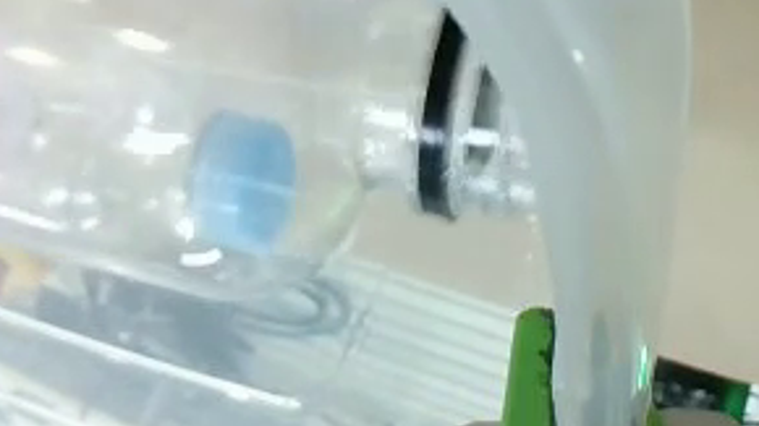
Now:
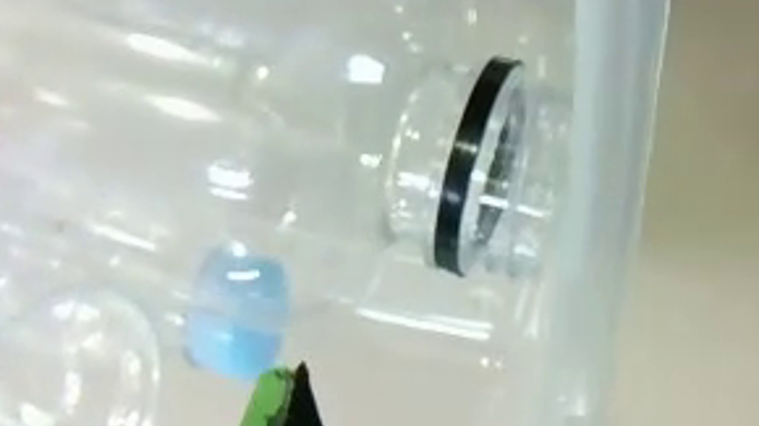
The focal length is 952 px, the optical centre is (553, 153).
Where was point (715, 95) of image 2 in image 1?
out of view
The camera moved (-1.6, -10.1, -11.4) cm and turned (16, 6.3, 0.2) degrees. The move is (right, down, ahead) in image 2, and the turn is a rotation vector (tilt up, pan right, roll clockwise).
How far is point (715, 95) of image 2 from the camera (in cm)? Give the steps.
Same point in image 1: out of view, so can't triangulate
Depth by eye ≈ 31.0 cm
